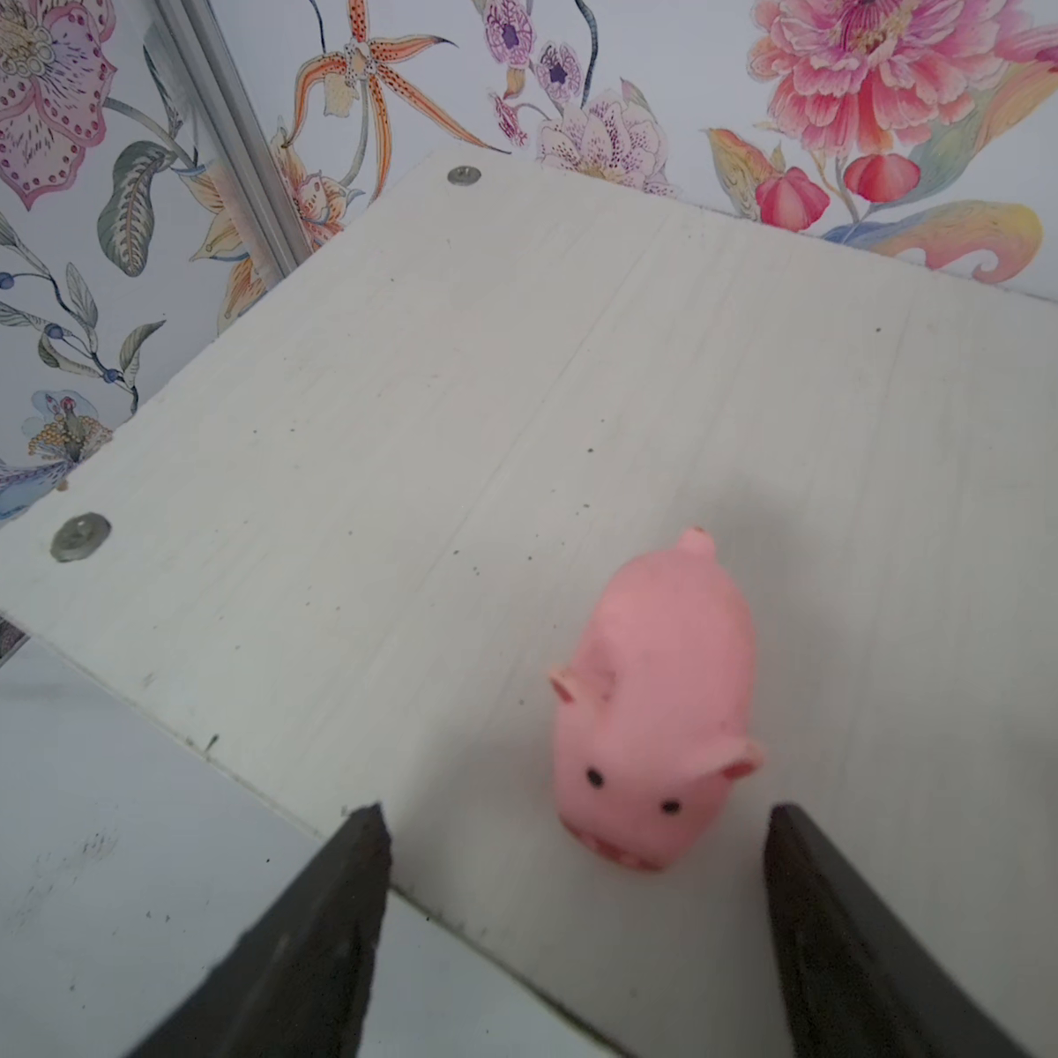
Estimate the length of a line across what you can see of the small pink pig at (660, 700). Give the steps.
Real span ≈ 3.0 cm
Edge pixels: (559, 708), (750, 693)
Span in pixels = √((750 - 559)² + (708 - 693)²) = 192 px
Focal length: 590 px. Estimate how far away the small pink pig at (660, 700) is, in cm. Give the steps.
Distance = focal length × real span / span in pixels = 590 × 3.0 / 192 = 9.2 cm
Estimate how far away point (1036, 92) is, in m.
0.285
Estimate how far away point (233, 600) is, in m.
0.126
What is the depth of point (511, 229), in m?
0.197
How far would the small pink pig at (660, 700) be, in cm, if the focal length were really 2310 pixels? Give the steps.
Distance = focal length × real span / span in pixels = 2310 × 3.0 / 192 = 36.1 cm
